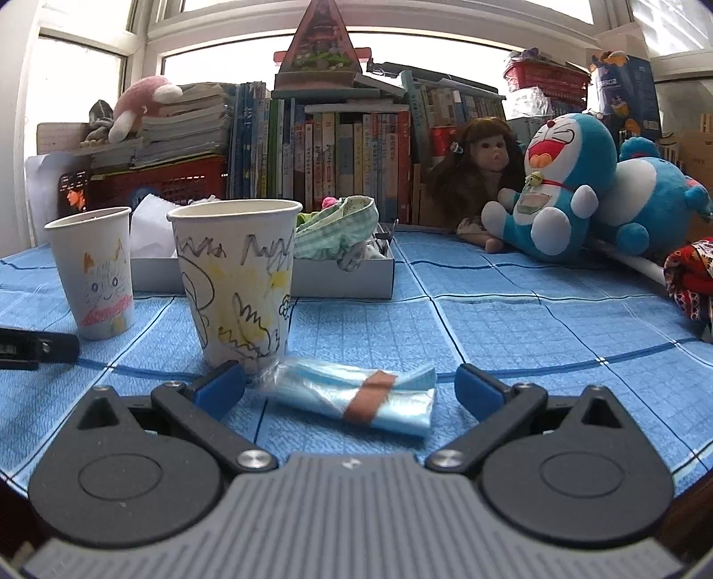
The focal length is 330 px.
Locate a doll with one point. -> column 481, row 177
Given the shallow grey box at column 341, row 275 and the spot at column 276, row 277, return the one farther from the camera. -> the shallow grey box at column 341, row 275
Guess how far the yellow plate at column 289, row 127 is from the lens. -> no yellow plate in view
The spot at column 466, row 107 and the spot at column 352, row 62: distance? -> about 10.6in
Which would the camera see as farther away: the spot at column 305, row 461 or the scribbled paper cup at column 235, row 285? -> the scribbled paper cup at column 235, row 285
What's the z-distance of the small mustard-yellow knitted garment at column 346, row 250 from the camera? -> no small mustard-yellow knitted garment visible
Checking: how far is the spot at column 583, row 327 from the spot at column 116, row 152? -> about 33.3in
